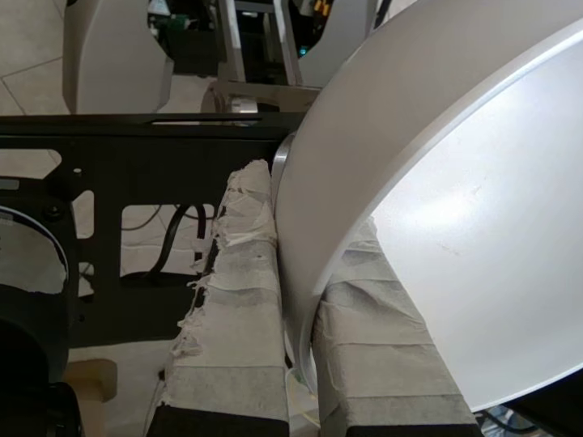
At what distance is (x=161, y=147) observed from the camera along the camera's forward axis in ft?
0.945

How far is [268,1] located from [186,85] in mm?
322

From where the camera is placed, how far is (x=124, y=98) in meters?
0.939

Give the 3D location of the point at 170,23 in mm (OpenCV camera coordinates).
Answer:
(-225, -364, 956)

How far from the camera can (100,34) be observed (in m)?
0.832

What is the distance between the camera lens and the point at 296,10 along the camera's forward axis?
993mm

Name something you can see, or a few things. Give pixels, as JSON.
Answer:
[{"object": "bowl", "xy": [534, 183]}]

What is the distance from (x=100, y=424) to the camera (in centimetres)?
186.7

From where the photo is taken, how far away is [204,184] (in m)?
0.311

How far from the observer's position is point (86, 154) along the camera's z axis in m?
0.274

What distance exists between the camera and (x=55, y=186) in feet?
0.909

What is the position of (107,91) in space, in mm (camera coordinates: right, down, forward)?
(-332, -229, 918)
